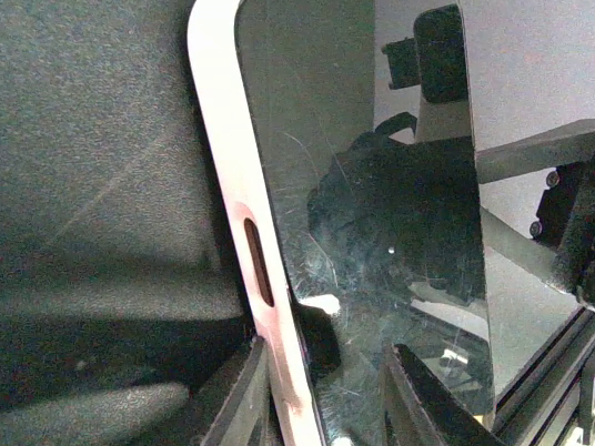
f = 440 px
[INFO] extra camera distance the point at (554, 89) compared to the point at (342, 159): 13.8 cm
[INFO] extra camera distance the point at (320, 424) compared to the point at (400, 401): 2.4 cm
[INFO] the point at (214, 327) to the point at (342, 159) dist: 4.4 cm
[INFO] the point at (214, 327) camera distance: 9.2 cm
